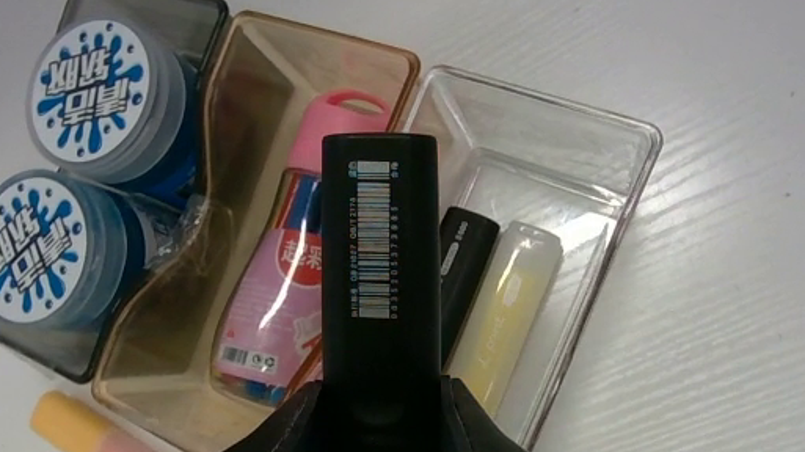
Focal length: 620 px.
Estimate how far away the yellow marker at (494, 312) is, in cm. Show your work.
Physical size ≈ 2.4 cm
Opposite edges: (473, 304), (530, 328)
Apparent size = √((530 − 473)² + (328 − 304)²) = 62 px
Depth = focal length × physical size / apparent size = 620 × 2.4 / 62 = 24.0 cm
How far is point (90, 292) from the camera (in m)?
0.237
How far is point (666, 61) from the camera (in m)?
0.246
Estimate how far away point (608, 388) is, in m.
0.241
